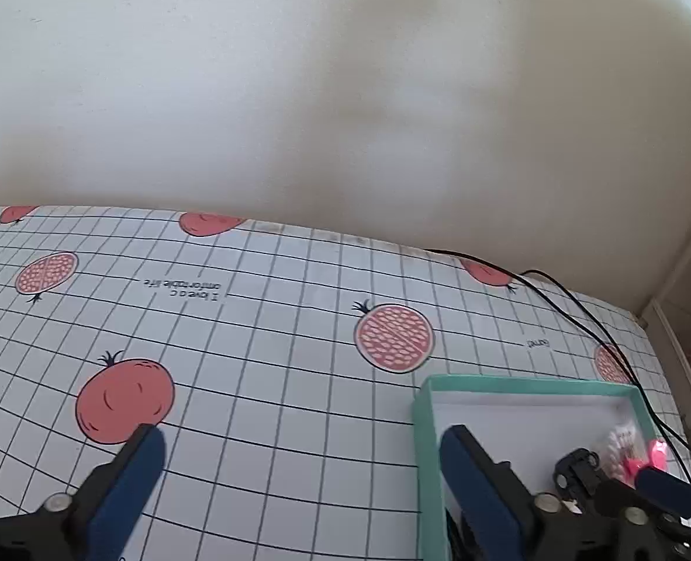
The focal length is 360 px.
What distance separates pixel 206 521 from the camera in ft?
0.47

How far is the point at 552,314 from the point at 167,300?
36.4 cm

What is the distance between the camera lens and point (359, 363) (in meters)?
0.24

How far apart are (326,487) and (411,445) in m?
0.06

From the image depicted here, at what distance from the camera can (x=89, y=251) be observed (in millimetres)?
281

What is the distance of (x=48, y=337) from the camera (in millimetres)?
201

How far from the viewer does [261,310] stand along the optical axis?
0.26m

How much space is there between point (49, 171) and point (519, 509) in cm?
58.7

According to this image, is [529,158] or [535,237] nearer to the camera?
[529,158]

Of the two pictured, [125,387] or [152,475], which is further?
[125,387]

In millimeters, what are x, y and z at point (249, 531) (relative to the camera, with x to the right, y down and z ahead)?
(-46, 126, 144)

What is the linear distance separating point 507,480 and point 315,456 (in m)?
0.13

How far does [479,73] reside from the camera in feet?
0.99

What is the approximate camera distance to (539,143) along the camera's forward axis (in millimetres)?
340

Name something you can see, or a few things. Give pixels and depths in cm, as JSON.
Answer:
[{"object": "teal-rimmed white box", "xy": [425, 442], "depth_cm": 18.4}, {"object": "upturned black toy car", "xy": [577, 469], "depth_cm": 17.1}]

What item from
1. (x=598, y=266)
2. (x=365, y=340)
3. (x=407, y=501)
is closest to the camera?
(x=407, y=501)

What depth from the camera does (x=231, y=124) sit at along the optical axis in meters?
0.35

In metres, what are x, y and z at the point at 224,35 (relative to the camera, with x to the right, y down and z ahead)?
(-0.109, -0.255, 0.287)
